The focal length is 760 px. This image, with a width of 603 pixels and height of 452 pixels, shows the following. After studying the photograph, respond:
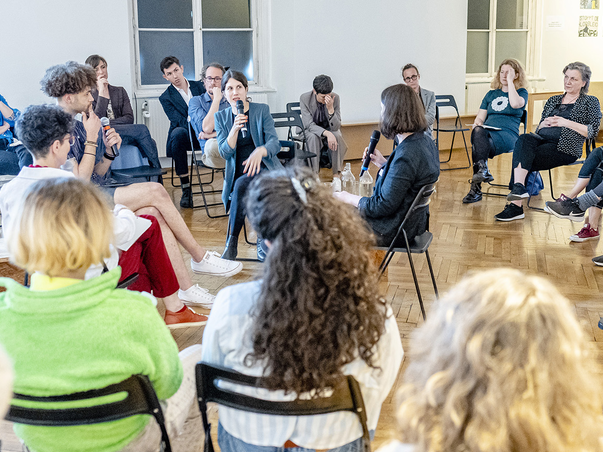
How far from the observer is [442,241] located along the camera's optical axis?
216 inches

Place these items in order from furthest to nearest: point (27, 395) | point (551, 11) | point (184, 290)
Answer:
point (551, 11) > point (184, 290) > point (27, 395)

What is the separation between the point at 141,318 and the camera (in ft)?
6.18

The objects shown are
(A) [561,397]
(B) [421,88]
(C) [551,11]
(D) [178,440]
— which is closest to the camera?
(A) [561,397]

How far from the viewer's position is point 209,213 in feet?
20.9

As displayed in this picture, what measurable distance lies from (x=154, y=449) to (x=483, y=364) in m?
1.23

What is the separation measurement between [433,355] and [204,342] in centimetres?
92

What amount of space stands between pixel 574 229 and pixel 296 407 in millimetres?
4561

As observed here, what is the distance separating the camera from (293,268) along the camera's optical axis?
182 centimetres

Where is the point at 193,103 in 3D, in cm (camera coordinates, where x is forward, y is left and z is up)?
(604, 85, 97)

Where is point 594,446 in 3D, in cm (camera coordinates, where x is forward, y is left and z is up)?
(113, -44, -33)

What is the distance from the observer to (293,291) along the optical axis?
181 centimetres

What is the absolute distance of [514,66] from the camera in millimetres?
6800

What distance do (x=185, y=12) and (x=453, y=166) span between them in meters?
3.38

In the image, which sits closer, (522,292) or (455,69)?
(522,292)

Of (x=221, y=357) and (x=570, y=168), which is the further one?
(x=570, y=168)

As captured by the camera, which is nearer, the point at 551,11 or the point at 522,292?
the point at 522,292

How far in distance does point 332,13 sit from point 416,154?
489 cm

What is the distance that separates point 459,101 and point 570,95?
3434 millimetres

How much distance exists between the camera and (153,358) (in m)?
1.91

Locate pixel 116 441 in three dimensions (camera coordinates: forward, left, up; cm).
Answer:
(197, 46, -54)

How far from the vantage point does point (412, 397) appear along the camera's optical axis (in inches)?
46.0

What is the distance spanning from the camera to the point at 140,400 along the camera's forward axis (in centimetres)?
180
